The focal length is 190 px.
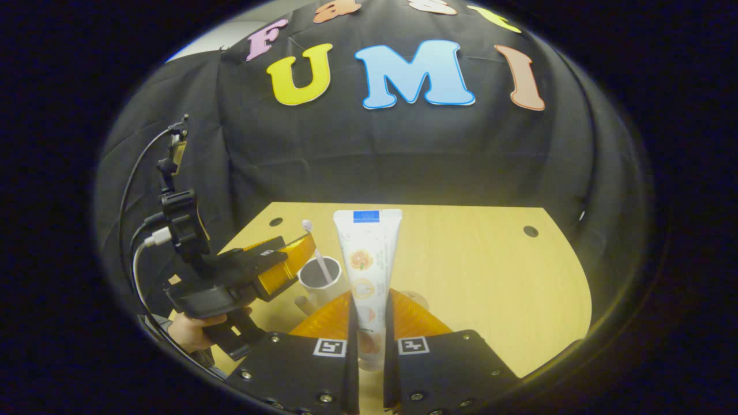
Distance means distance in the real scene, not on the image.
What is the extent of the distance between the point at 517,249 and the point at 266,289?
507mm

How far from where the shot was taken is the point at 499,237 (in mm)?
401

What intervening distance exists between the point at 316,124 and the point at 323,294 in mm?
645

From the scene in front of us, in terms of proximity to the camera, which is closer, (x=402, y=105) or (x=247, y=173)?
(x=402, y=105)

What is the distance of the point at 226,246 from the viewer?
494 mm

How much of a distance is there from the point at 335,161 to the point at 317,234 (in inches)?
13.25

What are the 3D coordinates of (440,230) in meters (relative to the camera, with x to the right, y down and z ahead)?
(0.188, 0.055, 0.471)

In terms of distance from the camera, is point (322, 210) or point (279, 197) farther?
point (279, 197)

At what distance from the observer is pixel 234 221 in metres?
0.88

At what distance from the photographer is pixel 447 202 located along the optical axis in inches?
23.88

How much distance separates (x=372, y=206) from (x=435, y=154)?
0.935ft

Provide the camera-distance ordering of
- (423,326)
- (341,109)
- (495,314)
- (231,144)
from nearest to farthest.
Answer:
(423,326)
(495,314)
(341,109)
(231,144)

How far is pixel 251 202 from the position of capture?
36.05 inches

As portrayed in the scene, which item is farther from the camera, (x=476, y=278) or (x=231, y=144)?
(x=231, y=144)

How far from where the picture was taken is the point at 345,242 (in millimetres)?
94

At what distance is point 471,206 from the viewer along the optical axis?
548 mm

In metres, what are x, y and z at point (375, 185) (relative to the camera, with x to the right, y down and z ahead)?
(0.019, -0.114, 0.684)

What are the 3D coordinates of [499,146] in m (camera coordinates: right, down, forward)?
(0.389, -0.226, 0.427)

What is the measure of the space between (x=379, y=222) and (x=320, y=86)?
0.70 m

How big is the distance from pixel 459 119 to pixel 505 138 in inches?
6.31

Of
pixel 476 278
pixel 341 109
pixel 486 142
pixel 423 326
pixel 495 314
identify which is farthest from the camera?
pixel 341 109

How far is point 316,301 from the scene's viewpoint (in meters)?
0.26

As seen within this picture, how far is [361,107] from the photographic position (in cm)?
53.3
